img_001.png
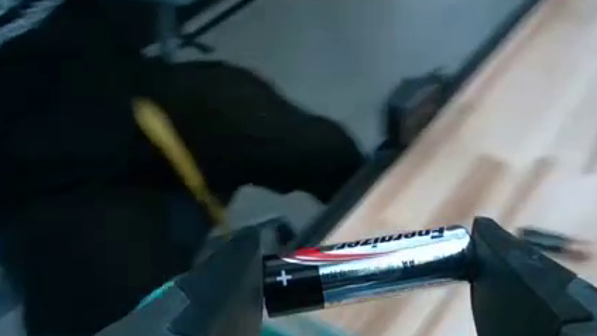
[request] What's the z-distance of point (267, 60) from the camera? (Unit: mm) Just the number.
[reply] 2021
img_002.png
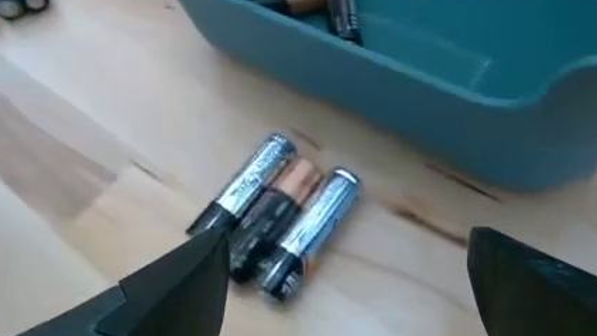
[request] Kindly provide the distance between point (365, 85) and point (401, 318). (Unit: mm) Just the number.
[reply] 73
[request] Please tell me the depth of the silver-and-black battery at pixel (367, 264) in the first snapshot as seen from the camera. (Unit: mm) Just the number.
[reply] 103
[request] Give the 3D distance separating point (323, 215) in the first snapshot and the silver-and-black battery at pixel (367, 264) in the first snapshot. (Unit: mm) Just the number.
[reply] 288
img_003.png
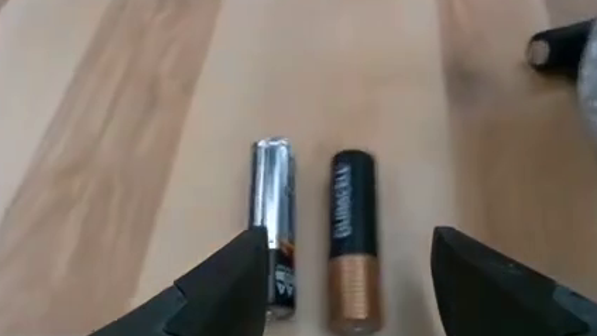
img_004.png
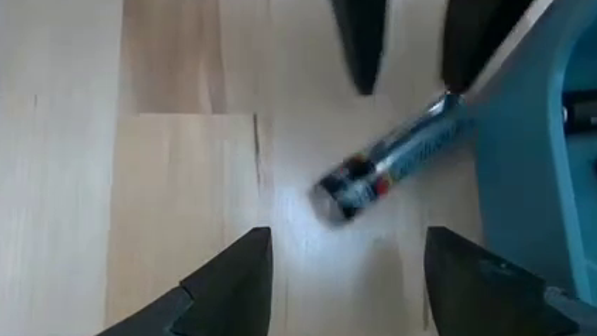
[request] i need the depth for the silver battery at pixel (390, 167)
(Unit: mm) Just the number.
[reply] 124
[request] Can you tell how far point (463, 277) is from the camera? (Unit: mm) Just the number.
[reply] 83
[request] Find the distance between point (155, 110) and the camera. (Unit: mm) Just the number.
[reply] 130
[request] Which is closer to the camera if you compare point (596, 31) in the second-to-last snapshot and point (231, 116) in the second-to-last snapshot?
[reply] point (596, 31) in the second-to-last snapshot
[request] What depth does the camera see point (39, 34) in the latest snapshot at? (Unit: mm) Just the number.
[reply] 130
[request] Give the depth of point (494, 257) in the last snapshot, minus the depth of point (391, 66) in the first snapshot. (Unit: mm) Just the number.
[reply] -1795
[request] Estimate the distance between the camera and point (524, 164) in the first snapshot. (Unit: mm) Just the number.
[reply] 399
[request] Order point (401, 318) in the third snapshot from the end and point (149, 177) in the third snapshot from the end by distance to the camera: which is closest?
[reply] point (401, 318) in the third snapshot from the end
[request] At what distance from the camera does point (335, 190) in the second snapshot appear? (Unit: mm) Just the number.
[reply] 158
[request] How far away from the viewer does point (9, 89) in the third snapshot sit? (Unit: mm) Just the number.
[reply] 165
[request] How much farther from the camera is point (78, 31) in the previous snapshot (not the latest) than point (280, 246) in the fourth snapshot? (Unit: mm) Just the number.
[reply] 54
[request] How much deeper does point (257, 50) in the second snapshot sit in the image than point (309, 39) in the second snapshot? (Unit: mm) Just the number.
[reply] 36
